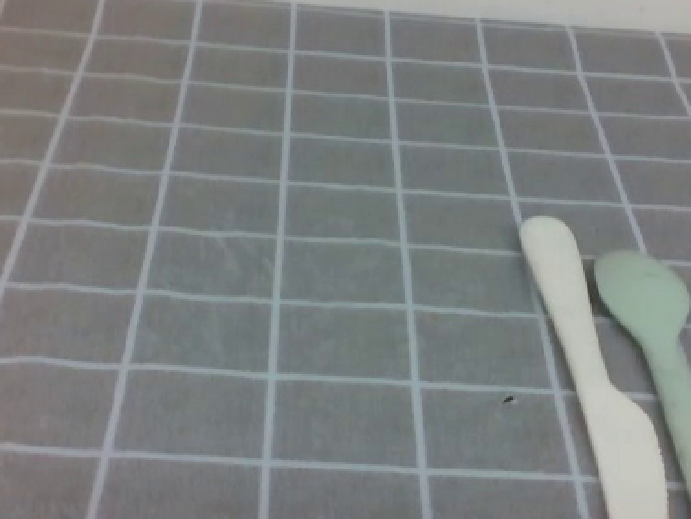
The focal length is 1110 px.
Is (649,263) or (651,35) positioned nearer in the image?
(649,263)

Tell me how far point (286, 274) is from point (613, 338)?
0.125 meters

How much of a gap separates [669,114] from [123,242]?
0.930ft

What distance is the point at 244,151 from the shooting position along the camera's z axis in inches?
19.28

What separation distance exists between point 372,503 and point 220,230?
0.478ft

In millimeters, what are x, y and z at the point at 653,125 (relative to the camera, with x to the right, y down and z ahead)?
(149, -65, 546)

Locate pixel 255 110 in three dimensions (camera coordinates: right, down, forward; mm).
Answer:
(-41, -68, 517)

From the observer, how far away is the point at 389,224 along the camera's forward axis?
0.458 meters

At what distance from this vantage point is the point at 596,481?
35.8 centimetres

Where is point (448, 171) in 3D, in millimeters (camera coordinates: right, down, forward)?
(46, -39, 495)

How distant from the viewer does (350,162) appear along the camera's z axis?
1.615 ft

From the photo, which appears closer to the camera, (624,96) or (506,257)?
(506,257)

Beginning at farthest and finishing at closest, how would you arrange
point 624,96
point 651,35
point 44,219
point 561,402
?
point 651,35, point 624,96, point 44,219, point 561,402

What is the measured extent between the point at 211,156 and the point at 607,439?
0.213 m

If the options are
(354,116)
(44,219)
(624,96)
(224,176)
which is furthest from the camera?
(624,96)

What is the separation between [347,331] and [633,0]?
306 millimetres

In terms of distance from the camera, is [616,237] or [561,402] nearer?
[561,402]

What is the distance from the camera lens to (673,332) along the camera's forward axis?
414 mm

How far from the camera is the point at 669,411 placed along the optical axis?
1.261ft

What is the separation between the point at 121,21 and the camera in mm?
571

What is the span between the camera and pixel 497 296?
429 millimetres

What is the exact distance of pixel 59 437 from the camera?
34.9 cm

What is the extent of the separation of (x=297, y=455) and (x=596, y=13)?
36.0cm
